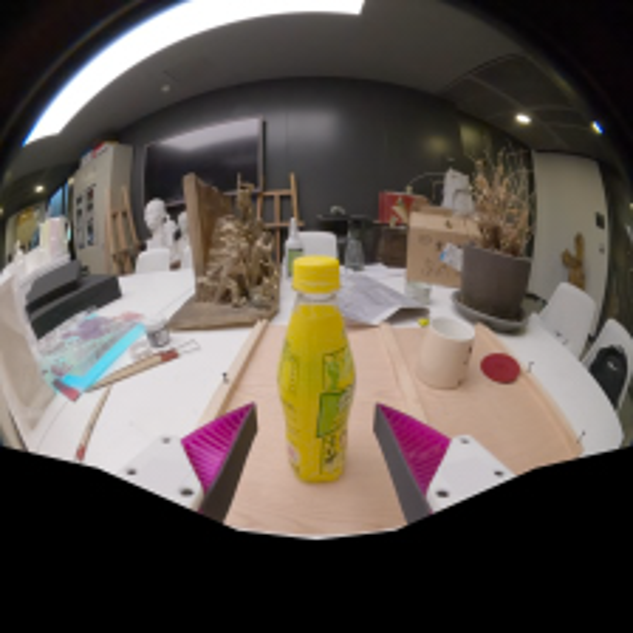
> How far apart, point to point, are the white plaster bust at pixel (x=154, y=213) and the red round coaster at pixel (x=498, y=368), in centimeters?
280.5cm
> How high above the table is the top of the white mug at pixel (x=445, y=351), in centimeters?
9.3cm
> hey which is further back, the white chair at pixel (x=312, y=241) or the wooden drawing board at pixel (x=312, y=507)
the white chair
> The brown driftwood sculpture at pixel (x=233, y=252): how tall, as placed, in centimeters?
34.3cm
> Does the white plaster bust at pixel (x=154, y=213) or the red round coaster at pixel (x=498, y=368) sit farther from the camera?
the white plaster bust
